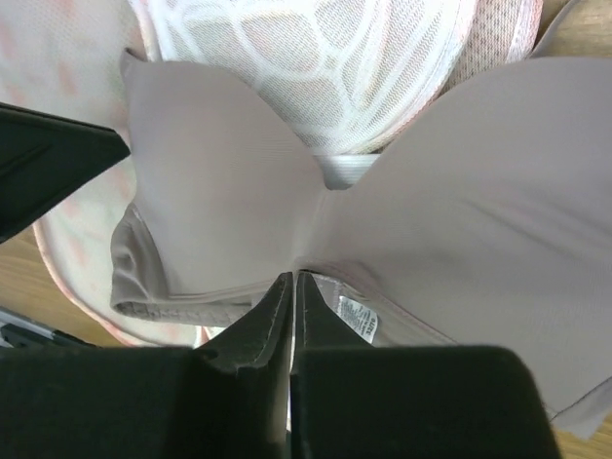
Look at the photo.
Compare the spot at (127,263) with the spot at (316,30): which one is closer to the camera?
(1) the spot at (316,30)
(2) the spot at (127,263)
1
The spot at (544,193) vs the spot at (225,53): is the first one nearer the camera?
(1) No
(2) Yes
2
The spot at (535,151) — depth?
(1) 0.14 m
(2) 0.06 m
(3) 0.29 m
1
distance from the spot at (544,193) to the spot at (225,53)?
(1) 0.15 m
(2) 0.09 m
1
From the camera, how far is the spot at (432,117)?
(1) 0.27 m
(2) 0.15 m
2
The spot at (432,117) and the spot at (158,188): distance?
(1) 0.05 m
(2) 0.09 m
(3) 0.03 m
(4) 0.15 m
4
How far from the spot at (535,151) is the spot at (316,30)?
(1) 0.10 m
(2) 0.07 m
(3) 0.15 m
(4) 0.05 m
1
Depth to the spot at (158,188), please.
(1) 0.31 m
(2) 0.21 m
2
